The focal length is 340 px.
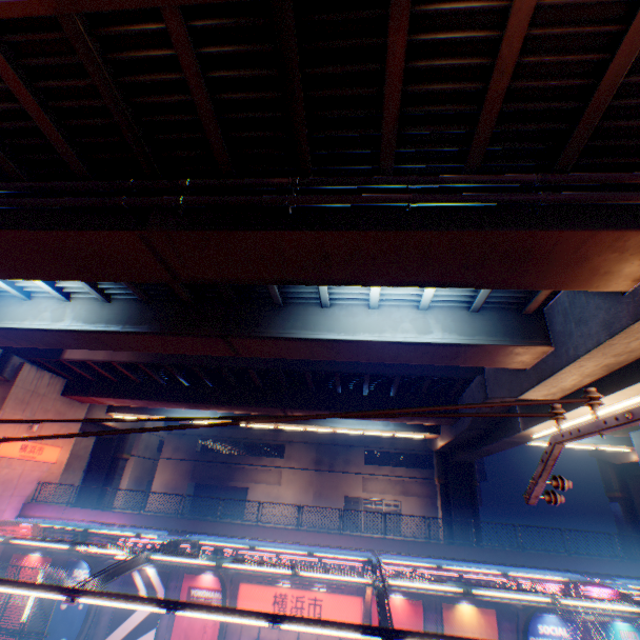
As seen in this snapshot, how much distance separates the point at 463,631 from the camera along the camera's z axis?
16.6 metres

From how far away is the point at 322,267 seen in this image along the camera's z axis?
326 inches

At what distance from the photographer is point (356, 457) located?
40164 millimetres

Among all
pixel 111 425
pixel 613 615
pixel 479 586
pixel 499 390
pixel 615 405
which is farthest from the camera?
pixel 111 425

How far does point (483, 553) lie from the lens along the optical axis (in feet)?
59.4

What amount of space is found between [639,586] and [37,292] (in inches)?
1001

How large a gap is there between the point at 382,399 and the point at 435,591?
498 inches

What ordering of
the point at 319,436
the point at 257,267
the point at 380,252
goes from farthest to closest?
the point at 319,436 > the point at 257,267 > the point at 380,252

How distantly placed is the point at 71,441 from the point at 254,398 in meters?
14.6

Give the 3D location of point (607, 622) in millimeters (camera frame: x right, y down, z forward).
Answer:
(14158, 14867, 16215)

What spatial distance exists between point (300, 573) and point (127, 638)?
15.7 m

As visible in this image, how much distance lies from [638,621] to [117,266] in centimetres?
2755

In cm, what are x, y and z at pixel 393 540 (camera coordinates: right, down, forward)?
(414, 1241, 1878)

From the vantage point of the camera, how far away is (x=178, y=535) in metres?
13.9

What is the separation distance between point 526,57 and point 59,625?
99.0 feet

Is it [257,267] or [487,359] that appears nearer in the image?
[257,267]

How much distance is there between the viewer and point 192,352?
14242mm

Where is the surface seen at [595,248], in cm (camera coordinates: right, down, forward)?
(570, -147, 691)

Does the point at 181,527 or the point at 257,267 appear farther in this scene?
the point at 181,527

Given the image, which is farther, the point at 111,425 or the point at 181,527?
the point at 111,425

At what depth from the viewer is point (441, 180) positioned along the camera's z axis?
276 inches

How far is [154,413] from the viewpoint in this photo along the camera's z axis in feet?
93.5

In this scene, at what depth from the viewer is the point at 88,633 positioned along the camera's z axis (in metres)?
17.2
